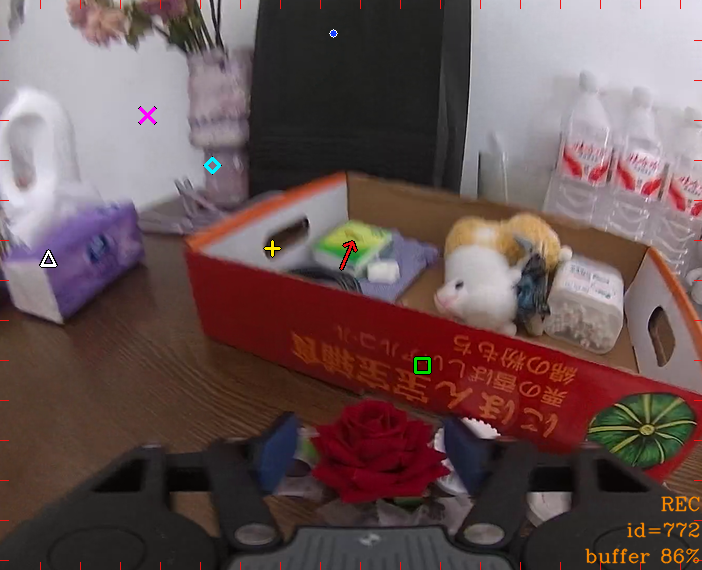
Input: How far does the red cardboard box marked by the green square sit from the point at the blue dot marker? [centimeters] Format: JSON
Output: {"result_cm": 36.7}
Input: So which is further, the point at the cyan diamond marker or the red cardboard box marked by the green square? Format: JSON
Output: {"result": "point at the cyan diamond marker"}
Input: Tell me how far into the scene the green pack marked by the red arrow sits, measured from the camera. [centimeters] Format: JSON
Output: {"result_cm": 35.1}
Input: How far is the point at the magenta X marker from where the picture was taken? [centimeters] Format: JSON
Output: {"result_cm": 69.3}
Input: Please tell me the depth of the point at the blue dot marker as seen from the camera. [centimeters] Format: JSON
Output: {"result_cm": 36.1}
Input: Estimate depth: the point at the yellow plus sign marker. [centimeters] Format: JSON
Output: {"result_cm": 32.2}
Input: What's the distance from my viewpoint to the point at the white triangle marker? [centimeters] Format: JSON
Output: {"result_cm": 25.4}
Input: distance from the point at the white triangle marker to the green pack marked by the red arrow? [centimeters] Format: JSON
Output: {"result_cm": 27.5}
